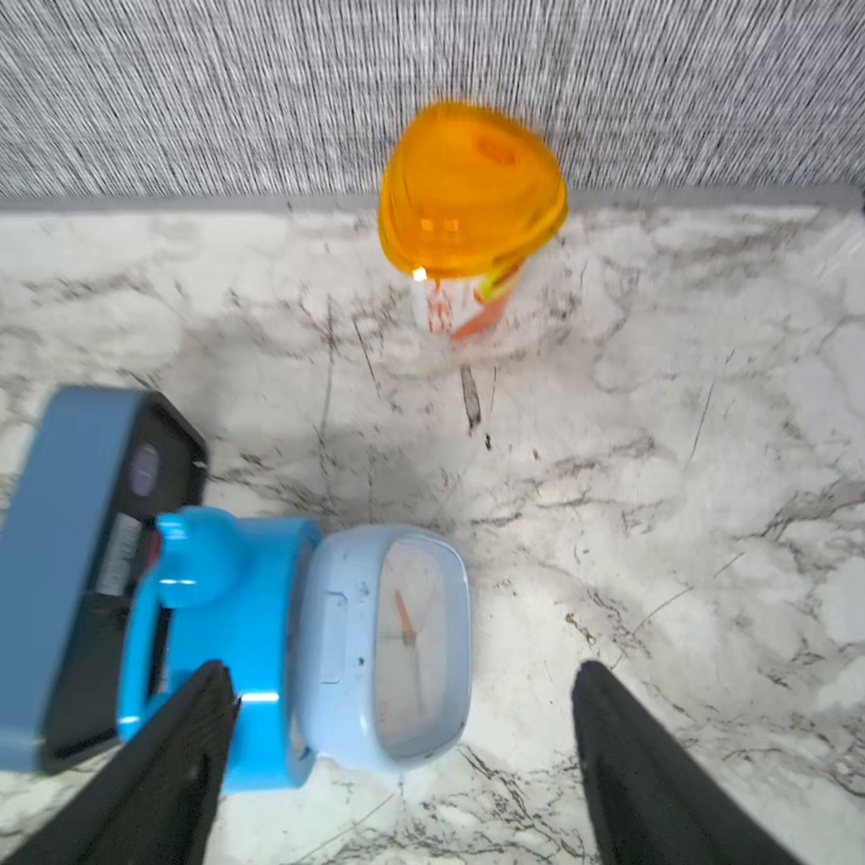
Q: Estimate the left/right move needed to align the gripper with the pale blue clock located at (381, 636). Measure in mm.
A: left 12
Q: distance left right from fingers to the bright blue clock located at (226, 591) (mm)?
A: left 69
Q: If the hand keeps moving straight where it points, how far until the fingertips are level with the bright blue clock located at (226, 591) (mm)? Number only.
A: 73
Q: up or down, end-effector frame, gripper line to the orange-lidded cup located at (469, 196), how far
Measure in mm.
A: up 75
Q: What left-right shift would put the TCP in line with the orange-lidded cup located at (469, 196) (mm)?
A: right 28
Q: Approach-axis distance from fingertips to the orange-lidded cup located at (469, 196), please. Measure in mm. Number only.
A: 200
Q: how far forward along the approach axis is the pale blue clock located at (381, 636) relative to the finger tips
Measure in mm. Number only.
A: 78
